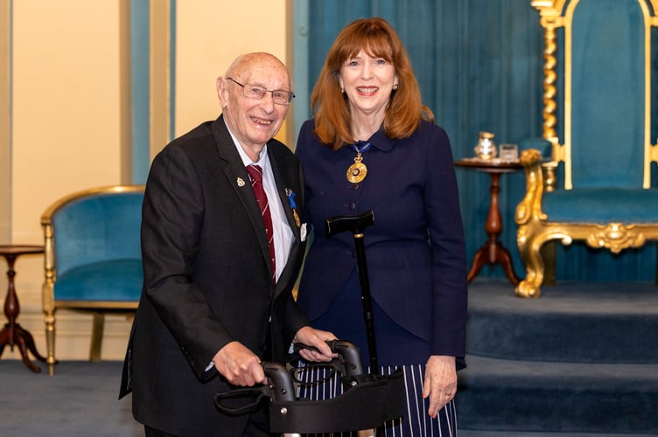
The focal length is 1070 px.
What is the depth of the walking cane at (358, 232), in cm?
239.3
